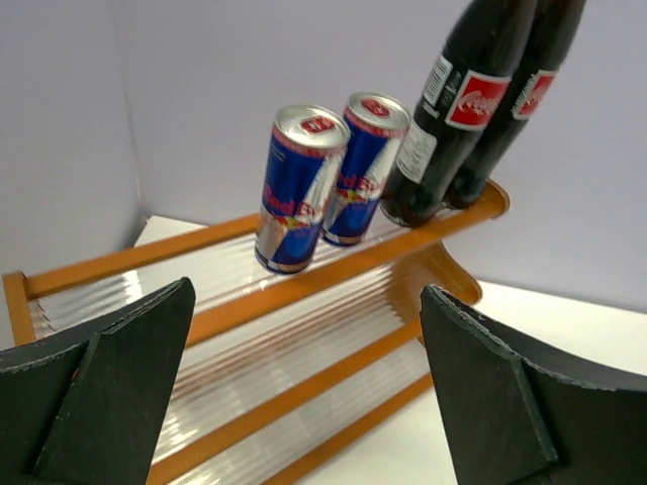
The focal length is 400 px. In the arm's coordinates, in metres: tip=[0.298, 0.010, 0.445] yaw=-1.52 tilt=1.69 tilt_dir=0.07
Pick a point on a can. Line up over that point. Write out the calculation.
Can: at (308, 141)
Spot straight below the gripper: below the picture
Error right in the picture ≈ -0.002 m
Error up in the picture ≈ 0.130 m
Picture right, in the arm's axes = (cos(yaw), sin(yaw)) = (cos(-1.52), sin(-1.52)) = (0.051, -0.999)
Picture up, in the arm's axes = (-sin(yaw), cos(yaw)) = (0.999, 0.051)
Move = error right × picture right + error up × picture up = -0.002 × (0.051, -0.999) + 0.130 × (0.999, 0.051) = (0.130, 0.009) m
Goal = tip + move = (0.298, 0.010) + (0.130, 0.009) = (0.428, 0.019) m
Distance to move = √(0.130² + 0.009²) = 0.130 m
Lined up to begin with (within 0.02 m)? 0.130 ≥ 0.02, so no
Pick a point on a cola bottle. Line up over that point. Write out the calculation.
Cola bottle: at (470, 76)
Spot straight below the gripper: below the picture
Error right in the picture ≈ 0.115 m
Error up in the picture ≈ 0.214 m
Picture right, in the arm's axes = (cos(yaw), sin(yaw)) = (cos(-1.52), sin(-1.52)) = (0.051, -0.999)
Picture up, in the arm's axes = (-sin(yaw), cos(yaw)) = (0.999, 0.051)
Move = error right × picture right + error up × picture up = 0.115 × (0.051, -0.999) + 0.214 × (0.999, 0.051) = (0.220, -0.104) m
Goal = tip + move = (0.298, 0.010) + (0.220, -0.104) = (0.518, -0.094) m
Distance to move = √(0.220² + (-0.104)²) = 0.243 m
Lined up to begin with (within 0.02 m)? 0.243 ≥ 0.02, so no
